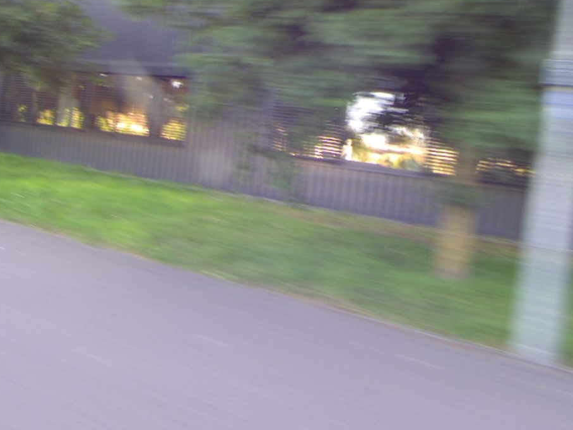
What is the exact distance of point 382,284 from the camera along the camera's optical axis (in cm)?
676

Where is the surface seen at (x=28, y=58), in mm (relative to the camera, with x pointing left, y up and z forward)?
(5222, 3036, 12390)

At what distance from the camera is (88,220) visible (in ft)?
28.6

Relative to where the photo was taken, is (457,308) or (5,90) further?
(5,90)

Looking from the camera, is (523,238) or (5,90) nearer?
(523,238)

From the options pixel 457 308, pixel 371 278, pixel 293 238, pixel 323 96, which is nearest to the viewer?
pixel 323 96

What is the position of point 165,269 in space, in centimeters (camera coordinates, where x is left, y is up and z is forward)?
(136, -58, 702)

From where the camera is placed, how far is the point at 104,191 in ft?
39.0

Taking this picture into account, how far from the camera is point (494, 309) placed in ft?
20.4

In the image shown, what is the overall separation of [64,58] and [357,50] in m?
7.80

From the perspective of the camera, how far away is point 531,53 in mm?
5162

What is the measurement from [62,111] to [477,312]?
597 inches

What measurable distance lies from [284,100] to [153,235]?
9.90 ft

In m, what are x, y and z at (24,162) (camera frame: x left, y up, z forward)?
(6.99, 1.35, 16.55)

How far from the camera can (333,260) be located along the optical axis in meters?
7.54

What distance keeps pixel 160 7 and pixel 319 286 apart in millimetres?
3534

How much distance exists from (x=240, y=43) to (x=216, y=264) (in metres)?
2.65

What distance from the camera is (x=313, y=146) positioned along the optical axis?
5972 millimetres

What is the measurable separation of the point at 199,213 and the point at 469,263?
4335mm

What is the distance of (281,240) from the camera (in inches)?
324

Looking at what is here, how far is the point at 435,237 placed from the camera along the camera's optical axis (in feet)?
36.7

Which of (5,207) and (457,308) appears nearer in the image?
(457,308)

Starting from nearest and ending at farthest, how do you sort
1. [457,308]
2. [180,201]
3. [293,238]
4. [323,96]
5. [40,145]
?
[323,96], [457,308], [293,238], [180,201], [40,145]
